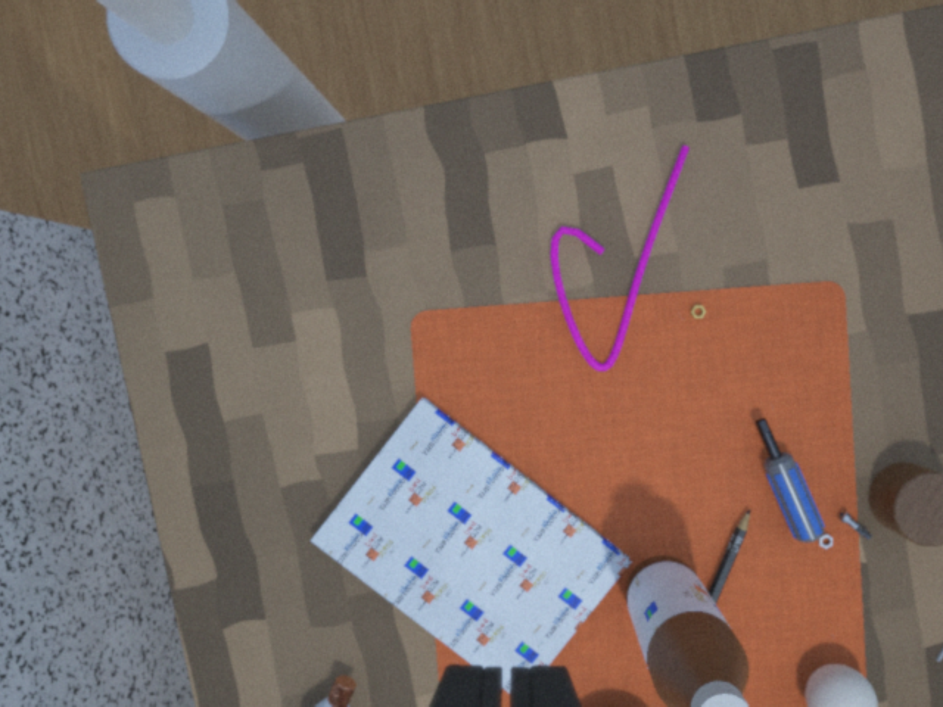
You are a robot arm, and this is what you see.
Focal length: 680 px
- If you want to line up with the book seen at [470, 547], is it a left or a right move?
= left
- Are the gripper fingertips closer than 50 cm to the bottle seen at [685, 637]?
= Yep
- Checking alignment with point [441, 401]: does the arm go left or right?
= left
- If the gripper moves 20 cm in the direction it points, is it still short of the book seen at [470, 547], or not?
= Yep
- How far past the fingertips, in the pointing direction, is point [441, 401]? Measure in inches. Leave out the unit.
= 17.4
